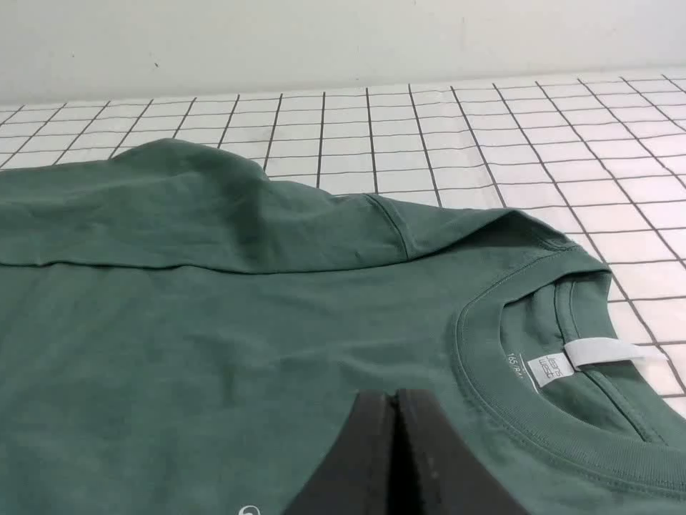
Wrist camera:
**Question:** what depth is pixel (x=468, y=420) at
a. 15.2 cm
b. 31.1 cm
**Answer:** b

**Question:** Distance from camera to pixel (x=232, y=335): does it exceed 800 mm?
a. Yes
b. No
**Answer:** b

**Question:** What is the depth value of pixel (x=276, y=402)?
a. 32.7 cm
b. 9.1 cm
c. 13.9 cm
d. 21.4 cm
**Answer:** a

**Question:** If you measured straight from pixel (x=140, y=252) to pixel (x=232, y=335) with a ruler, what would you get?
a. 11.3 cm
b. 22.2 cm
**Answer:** a

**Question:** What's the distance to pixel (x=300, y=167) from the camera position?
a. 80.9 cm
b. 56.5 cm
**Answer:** b

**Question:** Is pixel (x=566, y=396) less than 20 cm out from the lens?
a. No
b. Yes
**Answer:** a

